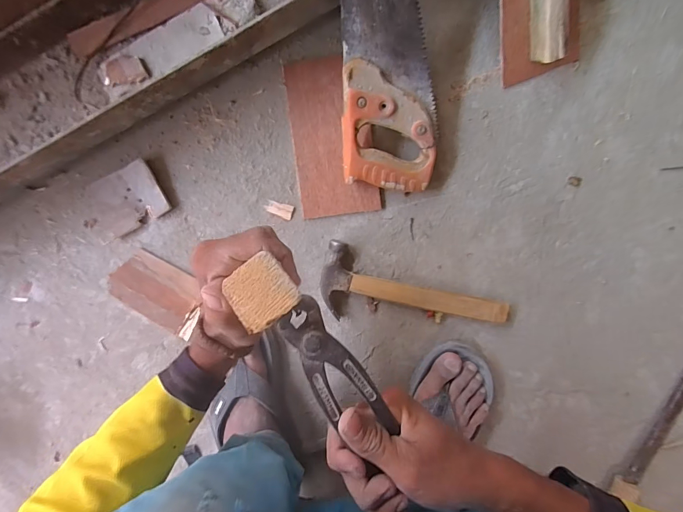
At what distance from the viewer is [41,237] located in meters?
0.479

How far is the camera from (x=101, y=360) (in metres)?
0.502

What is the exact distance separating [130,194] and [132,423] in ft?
1.009

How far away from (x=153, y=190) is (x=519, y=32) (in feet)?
1.585

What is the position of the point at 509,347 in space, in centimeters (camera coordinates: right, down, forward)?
(23.4, 12.7, 48.8)

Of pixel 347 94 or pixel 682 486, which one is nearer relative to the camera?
pixel 347 94

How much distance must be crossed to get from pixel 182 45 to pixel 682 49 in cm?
59.3

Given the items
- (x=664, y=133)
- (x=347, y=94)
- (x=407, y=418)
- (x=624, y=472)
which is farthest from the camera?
(x=624, y=472)

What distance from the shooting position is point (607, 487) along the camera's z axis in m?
0.488

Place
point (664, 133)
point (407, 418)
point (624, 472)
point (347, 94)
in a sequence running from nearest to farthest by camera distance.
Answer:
point (407, 418) → point (347, 94) → point (664, 133) → point (624, 472)

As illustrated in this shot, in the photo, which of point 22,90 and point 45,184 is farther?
point 45,184

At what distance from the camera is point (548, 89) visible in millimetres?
440

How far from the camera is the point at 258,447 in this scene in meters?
0.329

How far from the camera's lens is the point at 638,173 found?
1.474ft

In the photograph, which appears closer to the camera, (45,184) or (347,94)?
(347,94)

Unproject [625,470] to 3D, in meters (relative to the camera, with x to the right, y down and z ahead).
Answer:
(0.393, 0.297, 0.486)

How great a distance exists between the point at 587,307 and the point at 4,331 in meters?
0.802

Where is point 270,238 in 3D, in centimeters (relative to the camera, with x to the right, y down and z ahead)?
(-5.4, -1.4, 27.0)

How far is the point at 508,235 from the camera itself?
468 millimetres

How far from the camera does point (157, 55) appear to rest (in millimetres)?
391

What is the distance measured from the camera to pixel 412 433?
240 millimetres

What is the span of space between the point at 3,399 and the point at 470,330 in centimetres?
67.7

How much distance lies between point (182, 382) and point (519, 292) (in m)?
0.418
